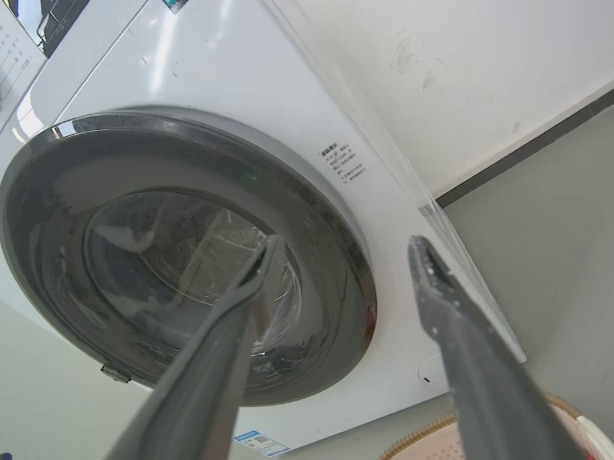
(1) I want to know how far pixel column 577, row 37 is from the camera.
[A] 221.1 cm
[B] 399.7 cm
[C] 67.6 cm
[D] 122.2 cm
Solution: C
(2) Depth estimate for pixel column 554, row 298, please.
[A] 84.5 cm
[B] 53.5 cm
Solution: B
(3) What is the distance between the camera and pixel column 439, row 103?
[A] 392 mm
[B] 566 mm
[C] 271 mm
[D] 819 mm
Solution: D
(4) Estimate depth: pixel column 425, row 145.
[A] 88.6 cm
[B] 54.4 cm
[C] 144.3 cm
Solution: A
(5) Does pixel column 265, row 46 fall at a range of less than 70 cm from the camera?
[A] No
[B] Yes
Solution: B
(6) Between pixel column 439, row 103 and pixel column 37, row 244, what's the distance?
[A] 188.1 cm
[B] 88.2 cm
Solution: B
